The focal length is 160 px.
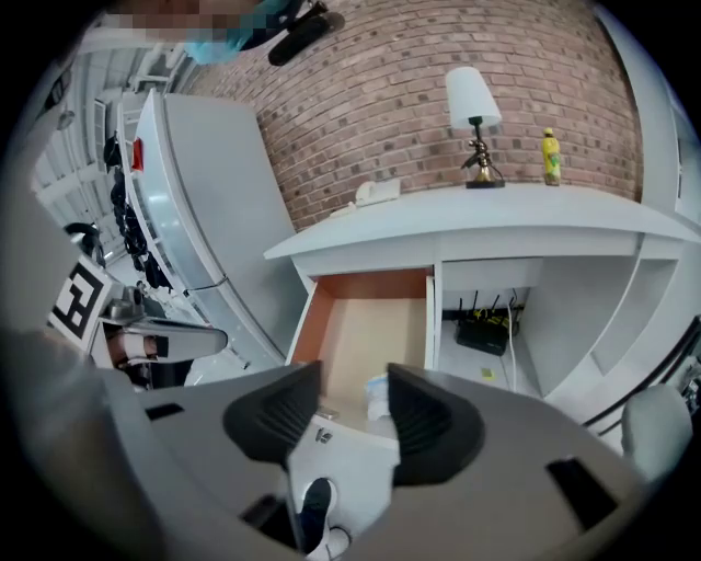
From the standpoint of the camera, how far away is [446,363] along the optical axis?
738 millimetres

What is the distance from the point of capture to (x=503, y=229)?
0.640ft

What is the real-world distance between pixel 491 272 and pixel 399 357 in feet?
2.21

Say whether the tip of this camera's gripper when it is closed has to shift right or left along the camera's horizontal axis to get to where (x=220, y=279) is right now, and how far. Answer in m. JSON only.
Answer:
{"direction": "left", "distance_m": 0.487}

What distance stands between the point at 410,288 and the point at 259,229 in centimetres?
70.0

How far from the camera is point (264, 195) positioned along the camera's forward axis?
2.332ft

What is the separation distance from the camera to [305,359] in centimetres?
37.3

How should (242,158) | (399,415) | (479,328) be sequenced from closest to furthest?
(399,415)
(242,158)
(479,328)

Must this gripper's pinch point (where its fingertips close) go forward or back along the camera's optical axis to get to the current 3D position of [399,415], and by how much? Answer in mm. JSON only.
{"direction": "back", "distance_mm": 19}

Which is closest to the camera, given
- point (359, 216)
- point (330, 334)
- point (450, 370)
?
point (359, 216)

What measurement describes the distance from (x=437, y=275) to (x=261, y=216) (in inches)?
30.78

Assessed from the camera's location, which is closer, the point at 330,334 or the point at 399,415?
the point at 399,415

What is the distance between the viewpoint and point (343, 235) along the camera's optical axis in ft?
0.83

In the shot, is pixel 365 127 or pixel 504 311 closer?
pixel 365 127

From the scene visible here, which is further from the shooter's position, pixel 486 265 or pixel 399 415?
pixel 486 265

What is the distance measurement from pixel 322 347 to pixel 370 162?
2.548 feet

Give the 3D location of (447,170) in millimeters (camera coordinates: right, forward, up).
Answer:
(400, 575, 476)

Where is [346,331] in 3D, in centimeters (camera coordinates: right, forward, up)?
(-1.9, 43.2, -13.4)

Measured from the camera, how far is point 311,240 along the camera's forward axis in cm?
29.5

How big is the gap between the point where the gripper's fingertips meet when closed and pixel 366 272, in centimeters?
25.3

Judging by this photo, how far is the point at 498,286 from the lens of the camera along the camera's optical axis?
26.87 inches

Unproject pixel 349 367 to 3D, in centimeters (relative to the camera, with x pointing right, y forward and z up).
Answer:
(-1.0, 37.7, -21.1)

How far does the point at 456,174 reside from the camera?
1.876 ft

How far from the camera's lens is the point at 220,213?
513mm

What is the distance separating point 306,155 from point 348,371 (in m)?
0.96

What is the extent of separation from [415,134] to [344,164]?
1.148ft

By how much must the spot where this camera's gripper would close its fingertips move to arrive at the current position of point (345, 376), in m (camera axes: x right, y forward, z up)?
(-0.013, 0.263, -0.178)
